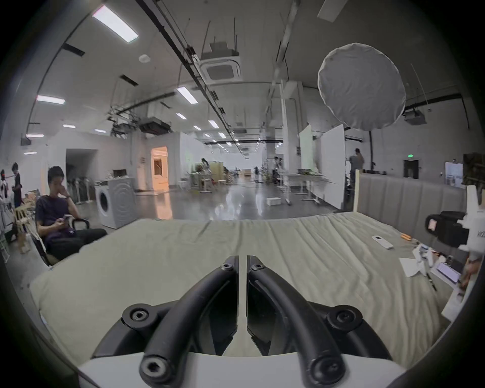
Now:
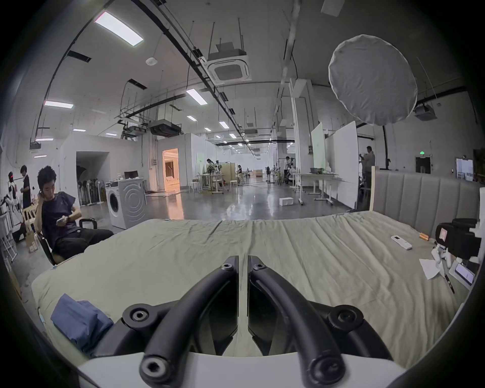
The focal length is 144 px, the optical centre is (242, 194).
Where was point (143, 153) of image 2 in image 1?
[132, 151]
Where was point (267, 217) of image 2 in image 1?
[255, 216]
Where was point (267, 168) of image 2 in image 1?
[256, 168]
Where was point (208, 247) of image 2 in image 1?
[198, 246]
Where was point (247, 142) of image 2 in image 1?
[236, 141]
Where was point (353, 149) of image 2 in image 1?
[339, 151]
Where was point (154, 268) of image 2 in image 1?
[149, 266]
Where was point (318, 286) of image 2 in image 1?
[300, 281]
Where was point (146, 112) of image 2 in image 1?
[136, 109]
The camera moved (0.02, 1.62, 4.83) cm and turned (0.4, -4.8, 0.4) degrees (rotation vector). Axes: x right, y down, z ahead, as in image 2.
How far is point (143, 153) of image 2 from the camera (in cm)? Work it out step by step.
Same point in image 1: (132, 151)
Lens distortion: too large to triangulate
Depth by eye ≈ 620.6 cm
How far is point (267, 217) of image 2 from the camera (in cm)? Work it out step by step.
Same point in image 1: (255, 216)
Lens distortion: small
Without the rotation = (255, 216) rotated by (-0.4, 4.8, -0.4) degrees = (267, 217)
Parallax in x = 267 - 267 = 0 px, too small to triangulate
Depth by eye ≈ 261.9 cm
